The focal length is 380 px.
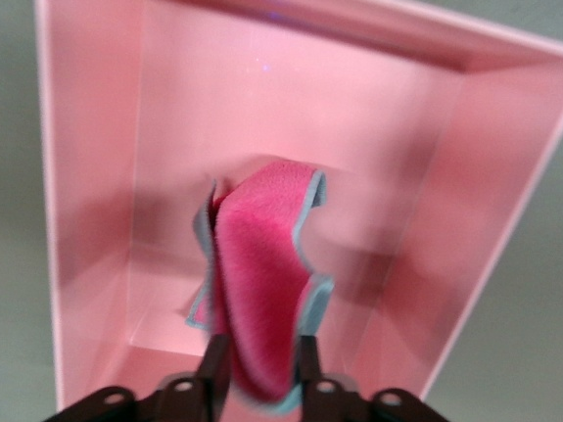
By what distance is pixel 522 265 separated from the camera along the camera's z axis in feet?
1.082

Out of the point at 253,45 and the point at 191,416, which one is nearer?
the point at 191,416

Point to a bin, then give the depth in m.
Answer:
[486, 219], 0.221 m

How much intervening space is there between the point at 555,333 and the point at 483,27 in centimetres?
33.5

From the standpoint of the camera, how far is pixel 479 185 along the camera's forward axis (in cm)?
23.3

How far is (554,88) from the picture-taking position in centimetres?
18.6

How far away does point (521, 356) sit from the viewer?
37.3 cm

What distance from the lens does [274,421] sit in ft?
1.044

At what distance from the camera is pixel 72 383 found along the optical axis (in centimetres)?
25.7

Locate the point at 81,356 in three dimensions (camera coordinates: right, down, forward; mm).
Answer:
(-139, 101, 262)

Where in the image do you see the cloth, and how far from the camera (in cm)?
(260,288), 20.2 cm

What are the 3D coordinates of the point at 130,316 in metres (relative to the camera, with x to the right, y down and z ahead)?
(-0.136, 0.095, 0.341)

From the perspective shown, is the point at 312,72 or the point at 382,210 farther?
the point at 382,210

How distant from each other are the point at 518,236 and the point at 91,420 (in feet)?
1.106

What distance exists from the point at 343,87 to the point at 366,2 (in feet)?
0.319

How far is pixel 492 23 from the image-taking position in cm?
25.2

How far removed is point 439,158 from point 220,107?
0.166m

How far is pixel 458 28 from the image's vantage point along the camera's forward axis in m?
0.175

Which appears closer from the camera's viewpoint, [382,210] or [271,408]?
[271,408]
